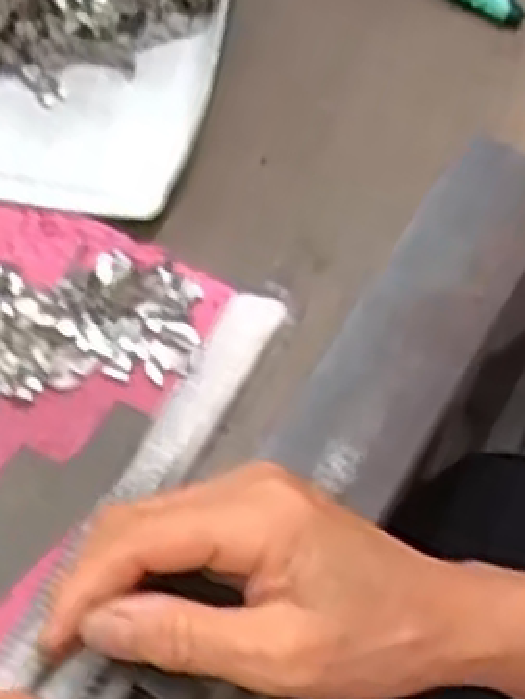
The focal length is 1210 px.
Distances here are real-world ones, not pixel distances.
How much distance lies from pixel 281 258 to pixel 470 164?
0.285ft

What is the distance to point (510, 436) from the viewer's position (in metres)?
1.193

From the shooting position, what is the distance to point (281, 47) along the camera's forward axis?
0.546m

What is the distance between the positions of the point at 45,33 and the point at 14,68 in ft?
0.065

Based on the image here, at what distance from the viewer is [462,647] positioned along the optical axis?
367 mm

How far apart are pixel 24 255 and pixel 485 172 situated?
0.189 metres

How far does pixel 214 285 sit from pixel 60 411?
78 millimetres

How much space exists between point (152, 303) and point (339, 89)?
0.144 meters

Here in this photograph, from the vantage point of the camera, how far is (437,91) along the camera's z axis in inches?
21.43

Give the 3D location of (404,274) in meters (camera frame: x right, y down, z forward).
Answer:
(0.055, -0.028, 0.489)

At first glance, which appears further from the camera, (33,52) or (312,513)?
(33,52)

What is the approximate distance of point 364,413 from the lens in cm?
44.9

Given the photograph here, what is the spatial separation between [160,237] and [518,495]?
11.92 inches

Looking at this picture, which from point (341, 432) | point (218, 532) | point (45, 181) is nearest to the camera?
point (218, 532)

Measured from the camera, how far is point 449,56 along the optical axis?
0.558 metres

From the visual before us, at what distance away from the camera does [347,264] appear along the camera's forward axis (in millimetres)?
498

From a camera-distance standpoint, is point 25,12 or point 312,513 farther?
point 25,12

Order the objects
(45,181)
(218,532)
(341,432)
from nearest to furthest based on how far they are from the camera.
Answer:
(218,532) → (341,432) → (45,181)

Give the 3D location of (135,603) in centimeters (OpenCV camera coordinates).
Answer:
(-3.7, 7.5, 35.2)

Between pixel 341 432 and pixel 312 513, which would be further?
pixel 341 432

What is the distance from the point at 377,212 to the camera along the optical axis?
0.517 meters

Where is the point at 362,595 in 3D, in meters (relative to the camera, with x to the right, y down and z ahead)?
(0.029, 0.072, 0.354)

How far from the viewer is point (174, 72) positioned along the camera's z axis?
1.718ft
